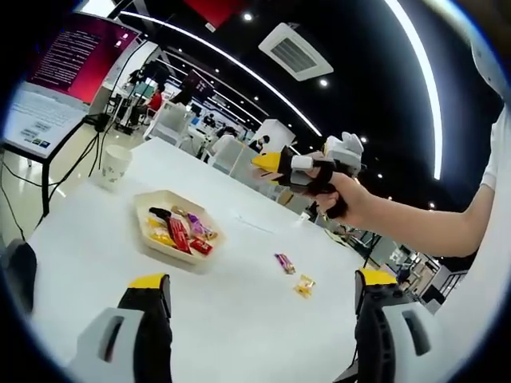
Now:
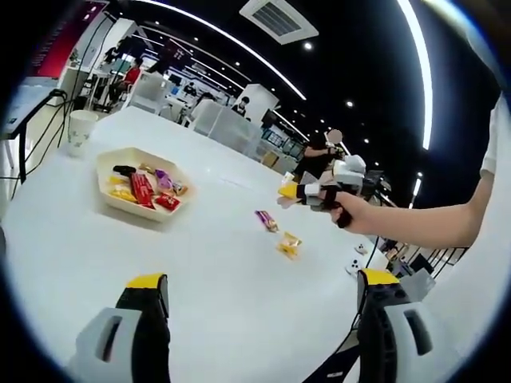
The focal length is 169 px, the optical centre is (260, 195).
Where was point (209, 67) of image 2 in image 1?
[229, 99]
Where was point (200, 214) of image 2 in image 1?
[228, 258]
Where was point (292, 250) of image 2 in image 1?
[307, 290]
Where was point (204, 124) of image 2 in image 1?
[224, 161]
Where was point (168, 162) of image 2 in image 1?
[198, 207]
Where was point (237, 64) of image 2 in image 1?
[256, 98]
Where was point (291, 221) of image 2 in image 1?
[305, 261]
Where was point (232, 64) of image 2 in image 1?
[251, 98]
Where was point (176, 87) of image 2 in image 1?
[196, 117]
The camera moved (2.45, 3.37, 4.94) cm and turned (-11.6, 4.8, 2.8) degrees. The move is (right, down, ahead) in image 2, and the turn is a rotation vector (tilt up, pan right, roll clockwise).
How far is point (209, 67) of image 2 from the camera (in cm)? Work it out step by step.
In image 1: (229, 99)
Lens distortion: too large to triangulate
Estimated depth ≈ 443.2 cm
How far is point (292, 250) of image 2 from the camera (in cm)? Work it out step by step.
In image 1: (307, 290)
Lens distortion: too large to triangulate
Estimated depth ≈ 39.6 cm
